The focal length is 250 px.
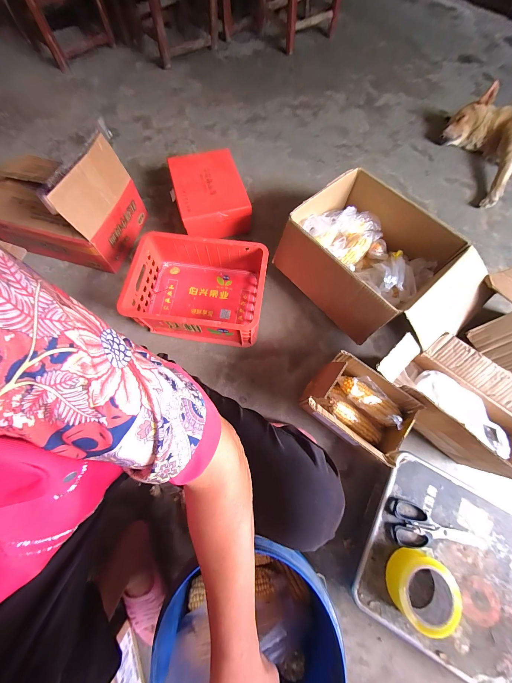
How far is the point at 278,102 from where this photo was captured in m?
1.147

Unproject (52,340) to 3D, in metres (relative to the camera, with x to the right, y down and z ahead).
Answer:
(-0.100, -0.001, 0.121)

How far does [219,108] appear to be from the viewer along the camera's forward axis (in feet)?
3.740

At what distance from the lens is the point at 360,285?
0.610m

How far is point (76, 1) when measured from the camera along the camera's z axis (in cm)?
111.9

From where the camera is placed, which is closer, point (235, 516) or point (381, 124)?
point (235, 516)

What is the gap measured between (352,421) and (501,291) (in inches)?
20.08

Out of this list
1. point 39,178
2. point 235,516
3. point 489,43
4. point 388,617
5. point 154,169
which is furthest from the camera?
point 489,43

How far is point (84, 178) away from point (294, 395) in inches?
31.76

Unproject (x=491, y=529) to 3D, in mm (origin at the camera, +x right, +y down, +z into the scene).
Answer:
(500, 398, 522)

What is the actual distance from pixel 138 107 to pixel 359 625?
190.2 centimetres

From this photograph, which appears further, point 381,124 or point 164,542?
point 381,124

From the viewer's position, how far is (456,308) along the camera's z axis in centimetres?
61.6

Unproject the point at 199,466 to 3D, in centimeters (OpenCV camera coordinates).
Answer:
(-4.6, 10.2, 20.0)

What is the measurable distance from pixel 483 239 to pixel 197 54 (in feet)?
5.289

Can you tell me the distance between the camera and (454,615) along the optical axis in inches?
17.15

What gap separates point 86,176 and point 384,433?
992 mm

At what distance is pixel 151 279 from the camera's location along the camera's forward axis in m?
0.757

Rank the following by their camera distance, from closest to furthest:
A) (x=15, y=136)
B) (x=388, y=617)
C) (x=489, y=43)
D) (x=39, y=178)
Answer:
(x=388, y=617) → (x=39, y=178) → (x=15, y=136) → (x=489, y=43)

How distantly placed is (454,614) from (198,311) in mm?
844

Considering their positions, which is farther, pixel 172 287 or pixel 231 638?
pixel 172 287

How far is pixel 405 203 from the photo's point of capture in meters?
0.705

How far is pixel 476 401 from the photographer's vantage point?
1.761ft
